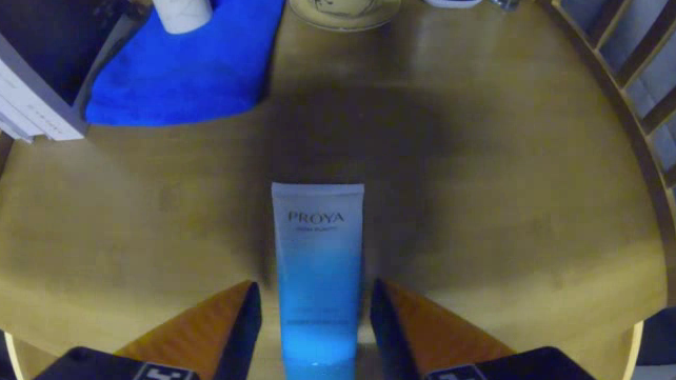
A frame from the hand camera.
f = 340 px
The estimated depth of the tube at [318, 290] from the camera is 12.3 cm.
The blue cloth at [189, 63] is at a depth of 20.1 cm.
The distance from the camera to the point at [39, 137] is 19.5 cm.
